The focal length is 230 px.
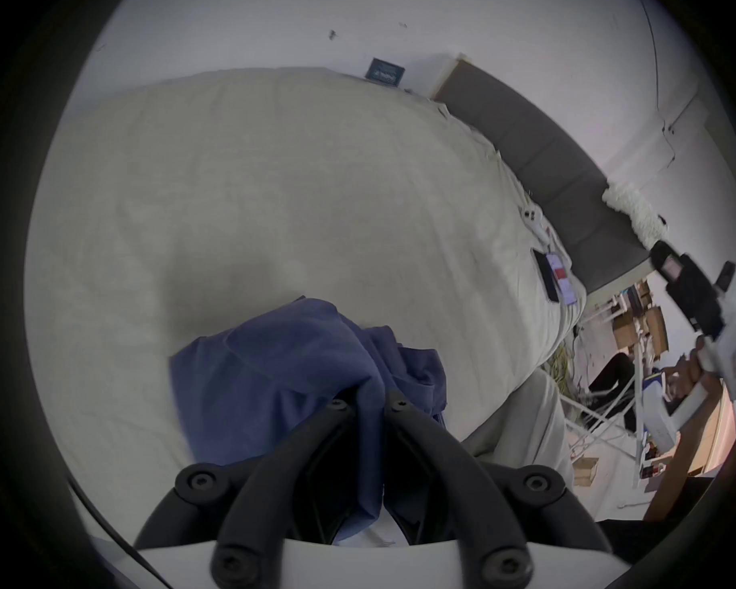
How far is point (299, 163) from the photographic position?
305 millimetres

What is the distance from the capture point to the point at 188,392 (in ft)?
0.437

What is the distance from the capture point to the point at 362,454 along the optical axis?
0.082m

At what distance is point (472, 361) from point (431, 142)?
0.553 meters

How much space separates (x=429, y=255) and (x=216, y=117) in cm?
48.4

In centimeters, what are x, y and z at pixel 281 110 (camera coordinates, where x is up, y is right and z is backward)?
(38.7, -18.6, -35.5)

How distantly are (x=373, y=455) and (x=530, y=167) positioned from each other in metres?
0.905

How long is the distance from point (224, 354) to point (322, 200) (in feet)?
0.758

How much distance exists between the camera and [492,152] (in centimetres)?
65.3

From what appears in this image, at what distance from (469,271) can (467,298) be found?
5.5cm

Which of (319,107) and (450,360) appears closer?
(450,360)

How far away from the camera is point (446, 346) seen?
0.903 feet

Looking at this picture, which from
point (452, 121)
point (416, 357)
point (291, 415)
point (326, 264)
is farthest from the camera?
point (452, 121)

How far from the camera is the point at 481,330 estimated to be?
0.311m

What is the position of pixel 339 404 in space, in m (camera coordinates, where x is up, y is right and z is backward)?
(-0.047, -0.012, -0.090)

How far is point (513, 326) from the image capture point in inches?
13.71

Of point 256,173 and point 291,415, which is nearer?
point 291,415

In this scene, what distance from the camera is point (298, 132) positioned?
1.112ft

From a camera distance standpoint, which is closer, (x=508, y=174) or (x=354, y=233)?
(x=354, y=233)

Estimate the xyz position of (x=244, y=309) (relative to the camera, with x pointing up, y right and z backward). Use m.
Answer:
(-0.015, -0.120, -0.202)

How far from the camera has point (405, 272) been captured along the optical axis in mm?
297

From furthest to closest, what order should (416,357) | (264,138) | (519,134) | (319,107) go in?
1. (519,134)
2. (319,107)
3. (264,138)
4. (416,357)

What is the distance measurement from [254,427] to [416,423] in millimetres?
126
